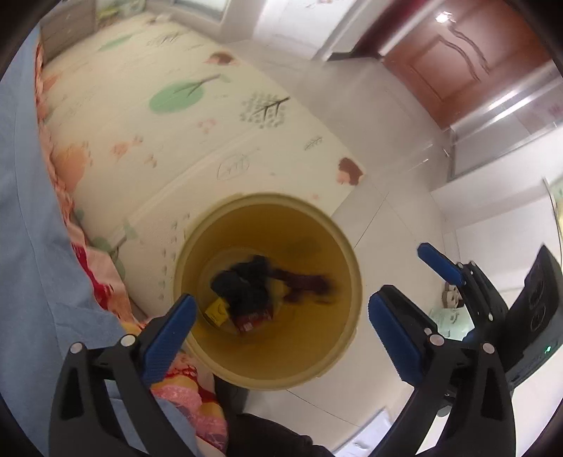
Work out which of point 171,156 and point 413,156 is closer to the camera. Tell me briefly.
It looks like point 171,156 is nearer.
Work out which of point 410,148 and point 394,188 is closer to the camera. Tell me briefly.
It looks like point 394,188 is nearer.
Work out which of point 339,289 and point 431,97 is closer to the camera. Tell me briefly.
It looks like point 339,289 is nearer.
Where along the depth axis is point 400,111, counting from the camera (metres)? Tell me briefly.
Close to 1.176 meters.
